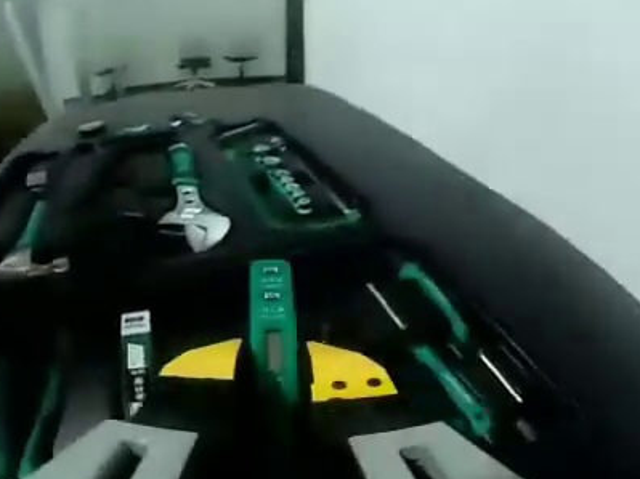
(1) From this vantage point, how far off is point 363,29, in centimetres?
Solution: Looks like 57.2 centimetres.
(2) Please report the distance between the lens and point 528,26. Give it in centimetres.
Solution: That's 27.2 centimetres.
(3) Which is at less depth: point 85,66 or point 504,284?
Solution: I'd say point 504,284.
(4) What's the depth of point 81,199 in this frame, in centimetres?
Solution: I'd say 24.2 centimetres.
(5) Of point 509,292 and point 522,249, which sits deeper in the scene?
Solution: The farther one is point 522,249.
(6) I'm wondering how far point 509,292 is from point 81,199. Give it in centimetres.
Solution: 34.8 centimetres or so.
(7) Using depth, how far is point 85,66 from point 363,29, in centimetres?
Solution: About 75.9 centimetres.
